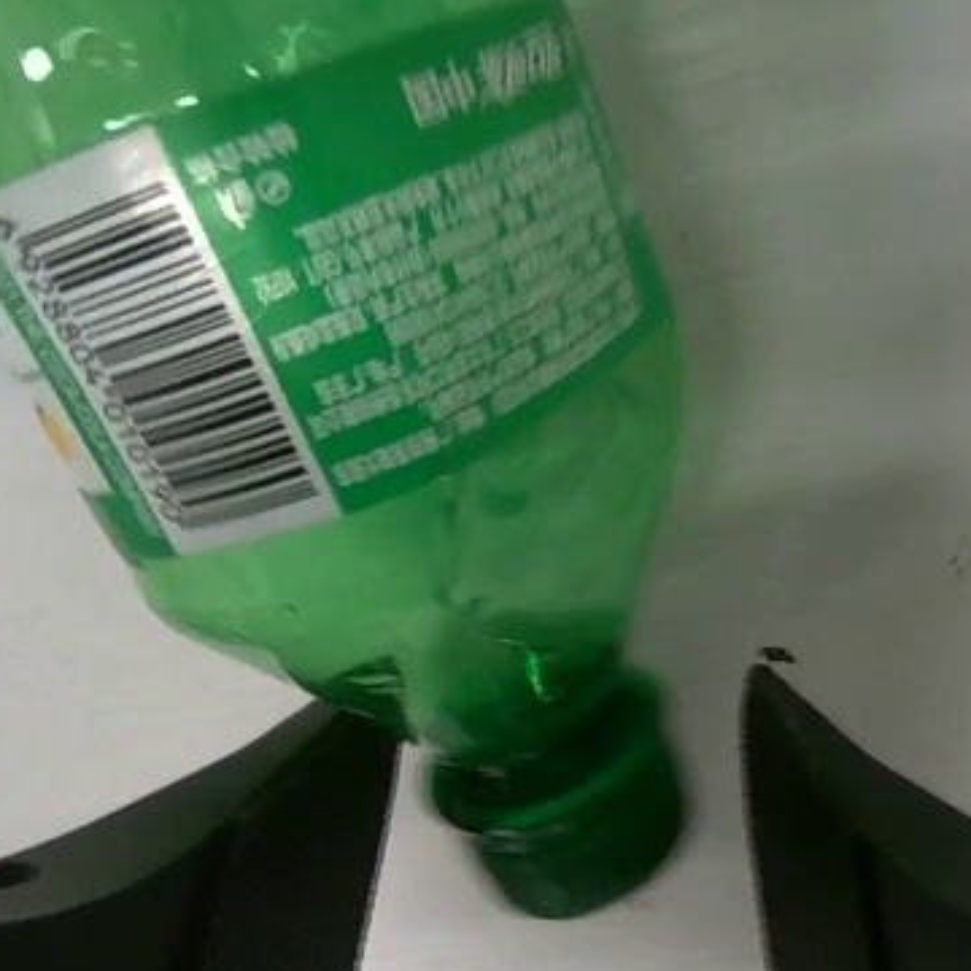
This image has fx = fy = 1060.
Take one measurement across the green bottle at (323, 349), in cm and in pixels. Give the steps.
Physical span ≈ 5.5 cm
Endpoints: (70, 464), (633, 209)
Span in pixels = √((633 − 70)² + (464 − 209)²) = 618 px
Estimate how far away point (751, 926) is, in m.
0.185
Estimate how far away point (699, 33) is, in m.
0.120
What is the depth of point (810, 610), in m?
0.154
